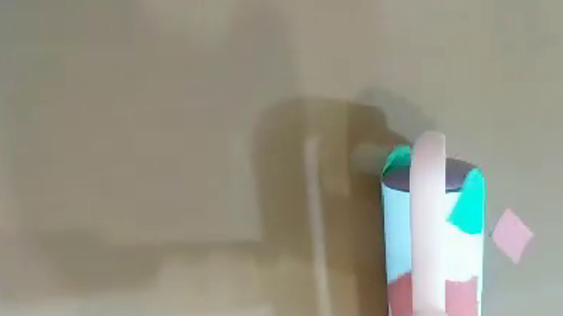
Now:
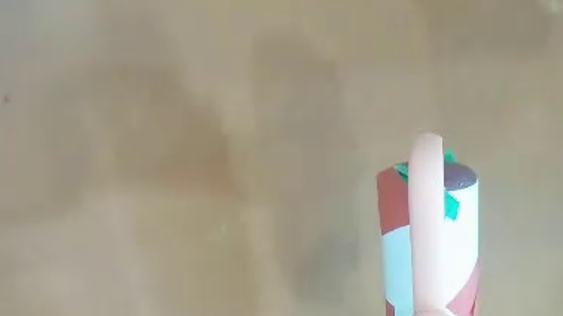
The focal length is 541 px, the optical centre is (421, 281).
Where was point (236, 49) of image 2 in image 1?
out of view
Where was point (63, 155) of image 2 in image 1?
out of view
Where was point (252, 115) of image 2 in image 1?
out of view
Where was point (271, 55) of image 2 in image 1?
out of view
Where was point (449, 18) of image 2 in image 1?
[91, 286]
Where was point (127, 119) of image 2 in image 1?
out of view
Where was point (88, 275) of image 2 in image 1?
out of view
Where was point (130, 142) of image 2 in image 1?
out of view
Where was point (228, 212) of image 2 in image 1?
out of view
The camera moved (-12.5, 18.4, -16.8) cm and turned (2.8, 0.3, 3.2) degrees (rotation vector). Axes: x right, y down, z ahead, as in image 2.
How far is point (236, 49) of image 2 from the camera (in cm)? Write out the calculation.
Match in image 1: out of view, so can't triangulate
Depth by eye ≈ 23.3 cm
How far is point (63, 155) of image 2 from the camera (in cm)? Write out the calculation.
Match in image 1: out of view, so can't triangulate
Depth by eye ≈ 18.8 cm
